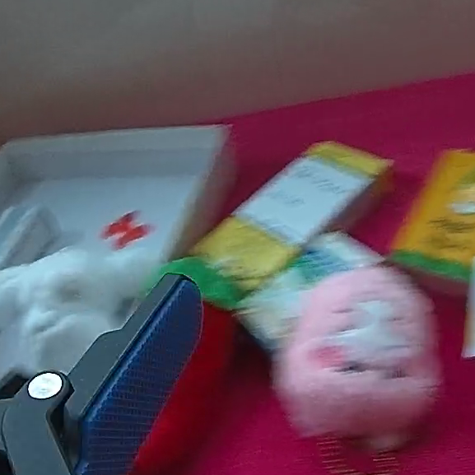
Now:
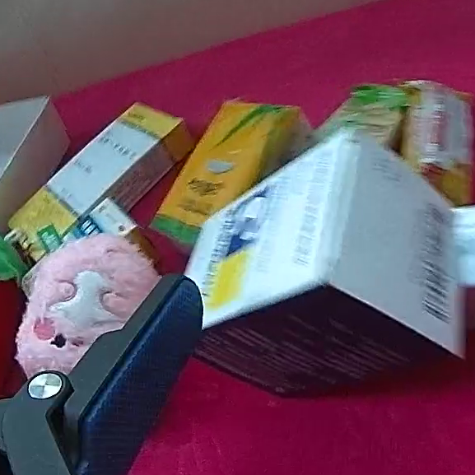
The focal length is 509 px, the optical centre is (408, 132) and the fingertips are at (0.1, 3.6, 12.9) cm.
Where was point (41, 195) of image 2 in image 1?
[237, 223]
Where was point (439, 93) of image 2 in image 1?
out of view
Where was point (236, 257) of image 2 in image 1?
out of view
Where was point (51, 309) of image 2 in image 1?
[335, 338]
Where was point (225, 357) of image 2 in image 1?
out of view
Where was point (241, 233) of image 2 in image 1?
out of view
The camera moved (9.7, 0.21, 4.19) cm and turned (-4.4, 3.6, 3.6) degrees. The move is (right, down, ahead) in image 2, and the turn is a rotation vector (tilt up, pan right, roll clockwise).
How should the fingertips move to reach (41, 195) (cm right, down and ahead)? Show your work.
In image 1: (237, 223)
Lens distortion: too large to triangulate
Depth ≈ 23.7 cm
Right of the camera ≈ -21.3 cm
Down from the camera ≈ 3.7 cm
Offset = (right, down, depth) − fingertips = (-21.3, 3.7, 23.7) − (0.1, 3.6, 12.9) = (-21.4, 0.1, 10.8) cm
Between the fingers? no
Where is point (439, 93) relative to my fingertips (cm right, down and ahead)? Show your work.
In image 1: out of view, so can't triangulate
Depth ≈ 24.0 cm
Right of the camera = (x − centre x) × depth / focal length = (439 − 408) × 24.0 / 509 = 1.5 cm
Down from the camera = (y − centre y) × depth / focal length = (93 − 132) × 24.0 / 509 = -1.8 cm
Offset = (right, down, depth) − fingertips = (1.5, -1.8, 24.0) − (0.1, 3.6, 12.9) = (1.4, -5.4, 11.1) cm
Between the fingers? no
